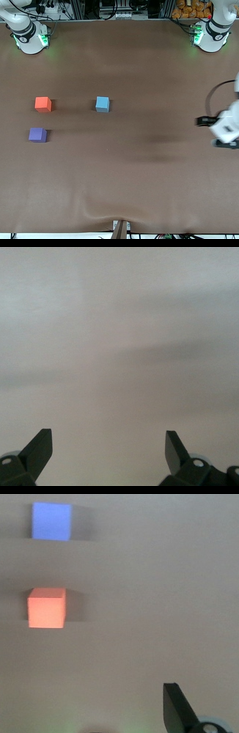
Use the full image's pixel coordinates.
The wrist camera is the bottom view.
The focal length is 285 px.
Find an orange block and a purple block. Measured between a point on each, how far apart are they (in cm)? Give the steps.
Orange block: at (46, 608), depth ≈ 52.0 cm
Purple block: at (52, 521), depth ≈ 47.3 cm
Offset across the image ≈ 15.0 cm
Depth offset = 52.0 - 47.3 = 4.7 cm
Straight-line distance = sqrt(offset across the image^2 + depth offset^2) = sqrt(15.0^2 + 4.7^2) = 15.7 cm
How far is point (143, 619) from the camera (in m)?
0.603
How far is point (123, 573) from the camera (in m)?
0.570
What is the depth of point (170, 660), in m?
0.636
